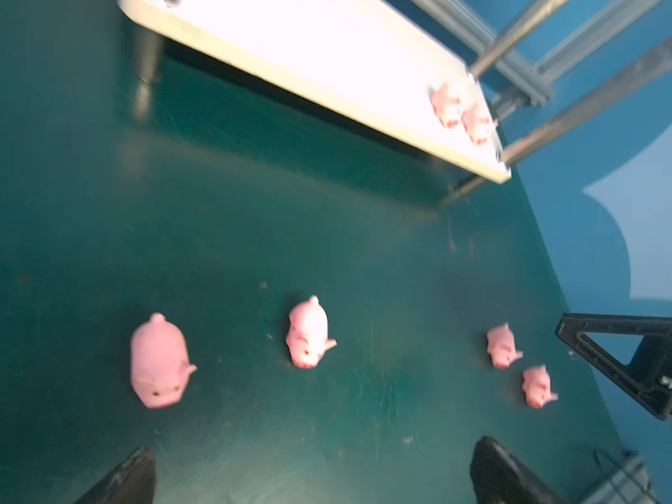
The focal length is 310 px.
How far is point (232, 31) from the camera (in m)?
0.231
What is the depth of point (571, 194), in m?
0.626
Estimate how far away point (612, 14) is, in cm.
57.3
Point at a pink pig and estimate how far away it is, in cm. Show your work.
Position in the image: (161, 366)
Endpoints: (142, 324), (175, 402)
Size in the image = sqrt((175 - 142)^2 + (402 - 324)^2) = 85 px
Physical size: about 4.6 cm
Depth = focal length * physical size / size in the image = 310 * 4.6 / 85 = 16.8 cm
